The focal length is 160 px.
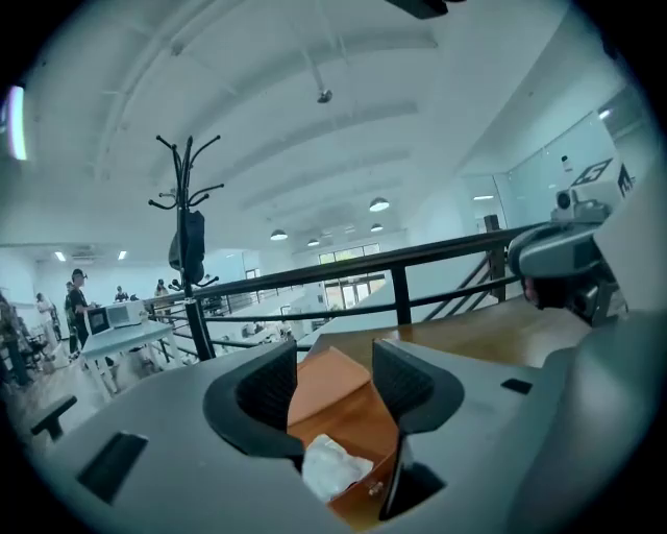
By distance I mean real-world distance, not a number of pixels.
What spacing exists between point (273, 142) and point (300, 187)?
198.2 cm

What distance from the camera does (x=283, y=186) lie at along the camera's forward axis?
14.715 feet

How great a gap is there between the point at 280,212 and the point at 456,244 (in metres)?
6.325

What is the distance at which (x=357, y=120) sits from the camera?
2.548 meters

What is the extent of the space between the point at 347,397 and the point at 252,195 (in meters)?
5.651

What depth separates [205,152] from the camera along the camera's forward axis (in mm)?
2333

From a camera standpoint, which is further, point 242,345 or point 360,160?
point 360,160

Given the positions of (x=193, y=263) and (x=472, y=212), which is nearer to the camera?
(x=193, y=263)

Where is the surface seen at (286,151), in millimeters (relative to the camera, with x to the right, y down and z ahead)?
(-1137, -2715, 3145)

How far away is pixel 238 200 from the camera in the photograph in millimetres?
4544

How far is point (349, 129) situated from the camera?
110.12 inches

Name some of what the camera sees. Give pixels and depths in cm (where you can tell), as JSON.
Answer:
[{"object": "black railing", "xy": [396, 283], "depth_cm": 64.7}, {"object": "box", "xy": [331, 397]}]

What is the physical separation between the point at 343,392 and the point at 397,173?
6.084m

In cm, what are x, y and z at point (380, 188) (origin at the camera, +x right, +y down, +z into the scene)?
(175.5, -298.2, 547.7)

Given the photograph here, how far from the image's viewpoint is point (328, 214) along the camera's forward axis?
6272 mm

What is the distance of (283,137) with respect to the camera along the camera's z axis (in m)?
2.711

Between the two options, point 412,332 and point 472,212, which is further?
point 472,212

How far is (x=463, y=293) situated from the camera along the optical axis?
55.9 cm
